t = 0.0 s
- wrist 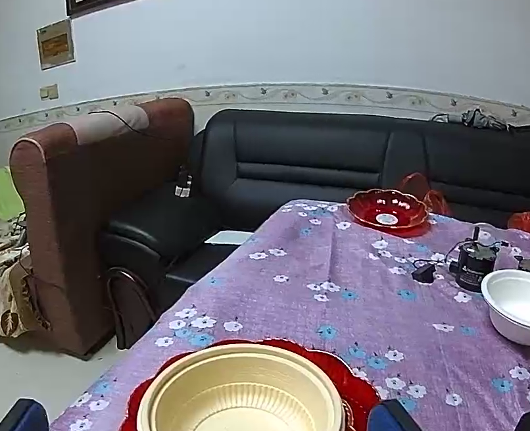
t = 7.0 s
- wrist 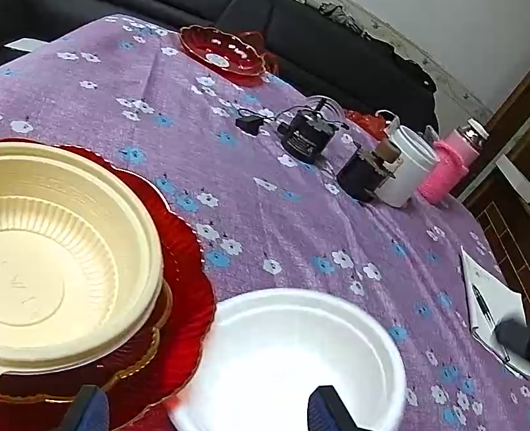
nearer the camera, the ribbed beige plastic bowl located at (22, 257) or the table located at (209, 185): the ribbed beige plastic bowl
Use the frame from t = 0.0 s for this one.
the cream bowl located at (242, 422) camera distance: 0.30 metres
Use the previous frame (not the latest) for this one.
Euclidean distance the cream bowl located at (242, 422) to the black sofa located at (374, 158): 1.42 metres
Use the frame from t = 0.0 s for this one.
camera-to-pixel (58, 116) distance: 2.31 metres
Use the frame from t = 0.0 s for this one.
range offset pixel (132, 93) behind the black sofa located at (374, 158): 0.53 metres
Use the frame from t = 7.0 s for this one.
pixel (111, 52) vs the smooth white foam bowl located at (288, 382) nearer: the smooth white foam bowl located at (288, 382)
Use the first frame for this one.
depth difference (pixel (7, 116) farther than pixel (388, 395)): 2.10 metres
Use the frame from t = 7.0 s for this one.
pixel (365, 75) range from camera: 1.57 metres
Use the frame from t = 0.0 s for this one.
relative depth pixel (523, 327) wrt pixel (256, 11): -1.40 metres
